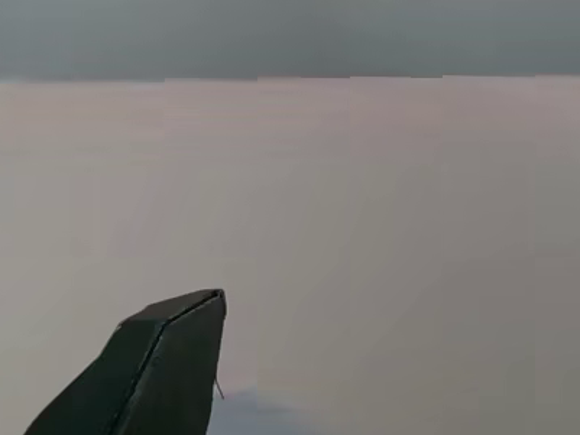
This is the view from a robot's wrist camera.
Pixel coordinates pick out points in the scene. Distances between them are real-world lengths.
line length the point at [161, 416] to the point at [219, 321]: 3.3cm.
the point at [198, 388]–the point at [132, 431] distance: 2.6cm.
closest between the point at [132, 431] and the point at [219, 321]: The point at [132, 431].
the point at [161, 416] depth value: 7.2cm.
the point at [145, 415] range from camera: 6.8cm.
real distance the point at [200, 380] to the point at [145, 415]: 2.3cm.
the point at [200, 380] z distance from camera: 9.1cm.
